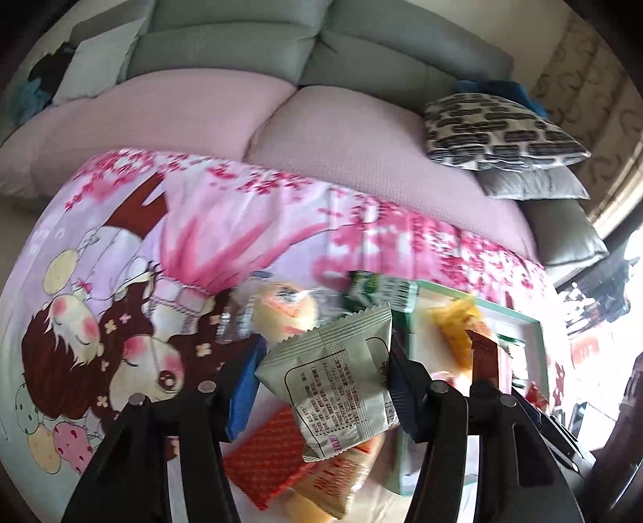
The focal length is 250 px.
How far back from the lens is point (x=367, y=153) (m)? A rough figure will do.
0.42 metres
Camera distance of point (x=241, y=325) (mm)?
190 millimetres
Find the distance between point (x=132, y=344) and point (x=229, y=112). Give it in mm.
498 millimetres
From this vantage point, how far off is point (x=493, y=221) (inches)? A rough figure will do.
17 inches
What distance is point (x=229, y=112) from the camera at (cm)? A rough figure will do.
43 centimetres
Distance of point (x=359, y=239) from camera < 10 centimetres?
no
